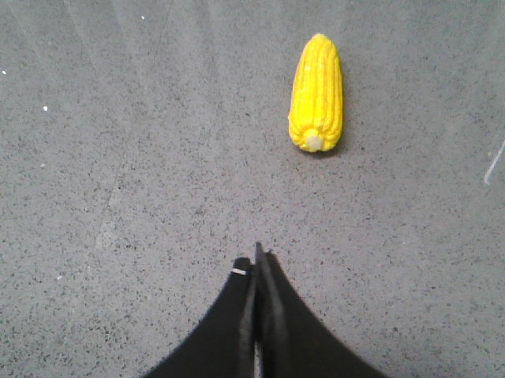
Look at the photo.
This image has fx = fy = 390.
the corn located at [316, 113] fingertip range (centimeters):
26
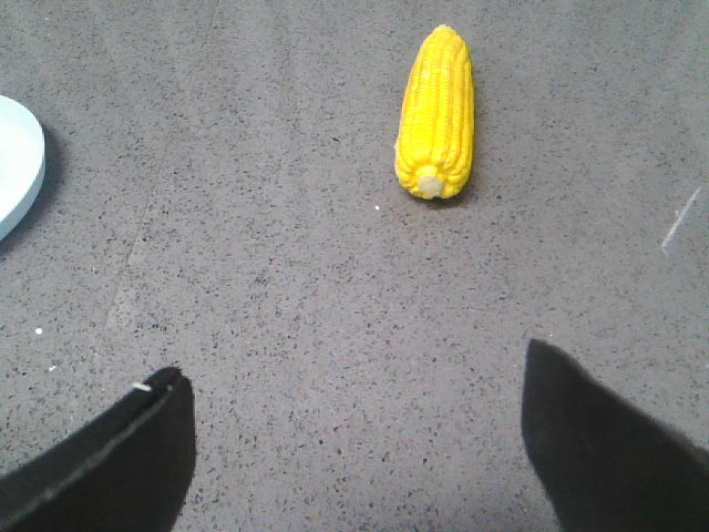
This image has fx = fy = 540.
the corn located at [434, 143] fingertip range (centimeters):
25
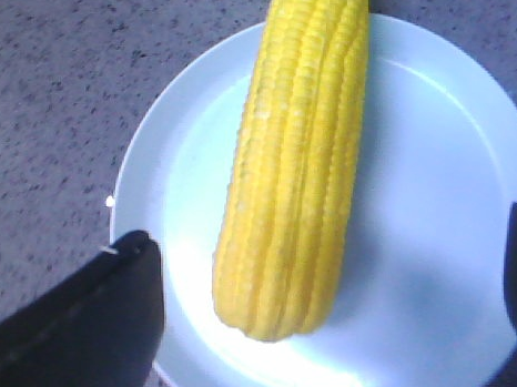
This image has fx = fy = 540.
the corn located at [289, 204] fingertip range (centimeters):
8
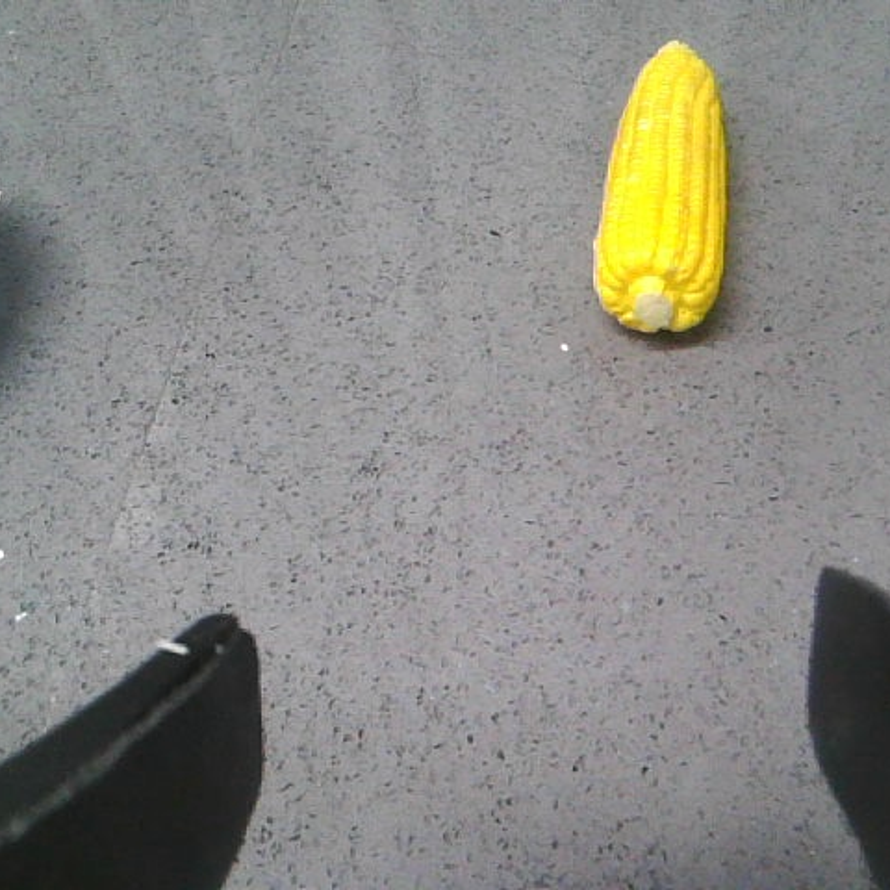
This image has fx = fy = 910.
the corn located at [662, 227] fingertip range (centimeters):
25
